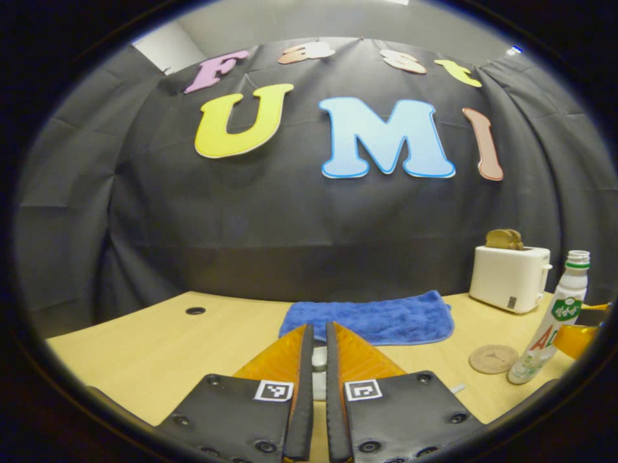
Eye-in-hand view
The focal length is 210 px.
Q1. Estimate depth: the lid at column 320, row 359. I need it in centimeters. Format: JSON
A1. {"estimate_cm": 9.0}

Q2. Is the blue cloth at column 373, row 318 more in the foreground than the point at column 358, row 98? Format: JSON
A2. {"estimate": true}

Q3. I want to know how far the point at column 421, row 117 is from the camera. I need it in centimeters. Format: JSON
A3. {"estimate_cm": 51.7}

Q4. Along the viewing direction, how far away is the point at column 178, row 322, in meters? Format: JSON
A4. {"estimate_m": 0.399}

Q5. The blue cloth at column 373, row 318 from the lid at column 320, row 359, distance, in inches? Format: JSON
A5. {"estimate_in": 14.3}

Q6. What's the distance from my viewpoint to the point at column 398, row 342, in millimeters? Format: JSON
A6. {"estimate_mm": 323}

